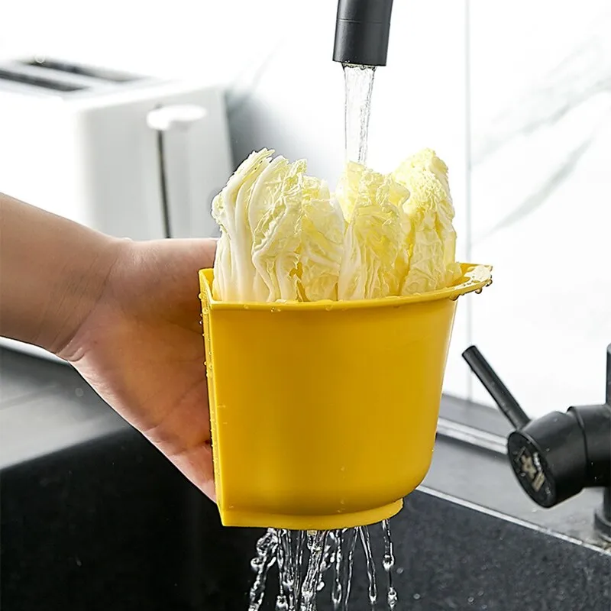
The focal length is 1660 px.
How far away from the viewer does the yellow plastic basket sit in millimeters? about 756 millimeters
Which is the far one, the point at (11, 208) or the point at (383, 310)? the point at (11, 208)
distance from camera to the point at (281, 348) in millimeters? about 747 millimeters
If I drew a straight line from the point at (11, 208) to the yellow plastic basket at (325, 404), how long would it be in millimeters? about 237 millimeters
